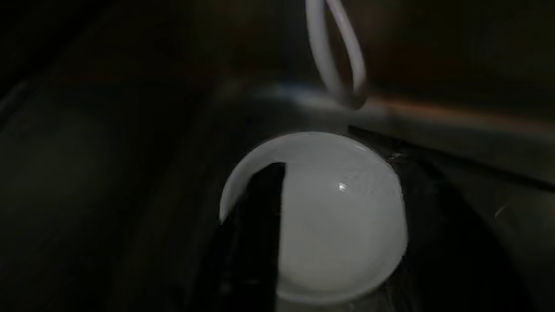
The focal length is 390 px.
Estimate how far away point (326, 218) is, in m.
0.333
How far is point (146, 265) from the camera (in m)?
0.290
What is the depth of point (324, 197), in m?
0.345
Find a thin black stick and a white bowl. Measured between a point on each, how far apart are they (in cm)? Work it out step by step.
Thin black stick: pixel (463, 164), depth ~ 38.9 cm
White bowl: pixel (324, 213), depth ~ 33.5 cm
Gap in the image plane ~ 14.4 cm
Depth gap = 38.9 - 33.5 = 5.4 cm
Straight-line distance = sqrt(gap in the image plane**2 + depth gap**2) = sqrt(14.4**2 + 5.4**2) = 15.4 cm
